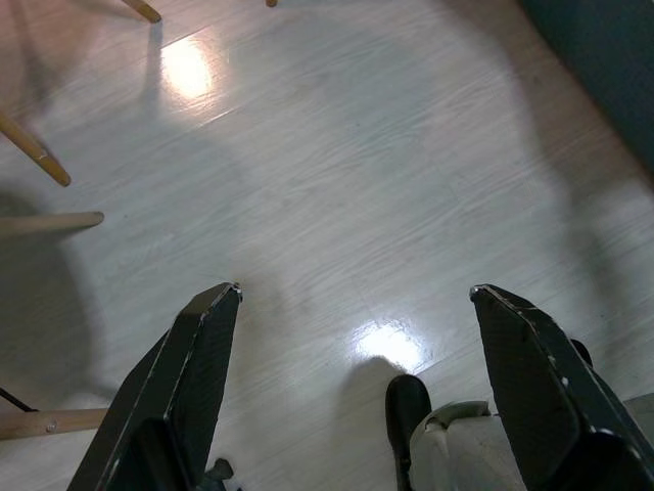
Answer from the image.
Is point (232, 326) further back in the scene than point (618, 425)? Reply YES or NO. YES
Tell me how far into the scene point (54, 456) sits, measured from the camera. 679 millimetres
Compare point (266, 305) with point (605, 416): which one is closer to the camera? point (605, 416)
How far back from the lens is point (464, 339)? 663 millimetres
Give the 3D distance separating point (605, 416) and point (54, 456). 845 millimetres
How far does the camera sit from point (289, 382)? 659 millimetres
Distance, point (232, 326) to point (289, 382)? 589 millimetres
